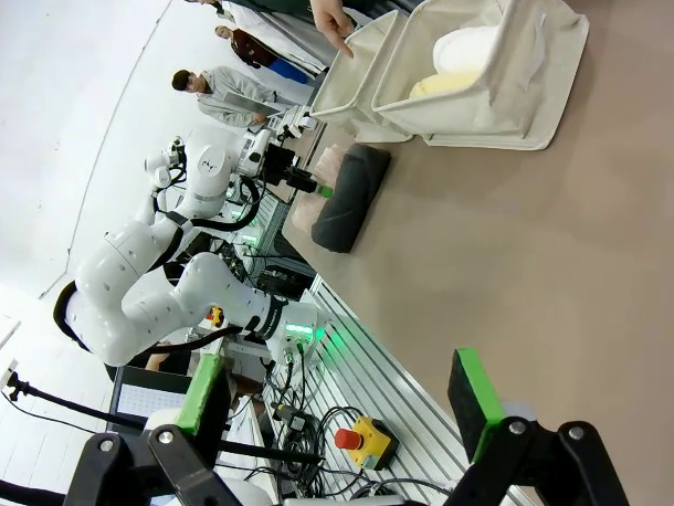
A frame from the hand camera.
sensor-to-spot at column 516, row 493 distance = 42.3cm.
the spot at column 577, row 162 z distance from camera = 36.8cm.
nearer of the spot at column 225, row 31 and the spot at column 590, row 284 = The spot at column 590, row 284.
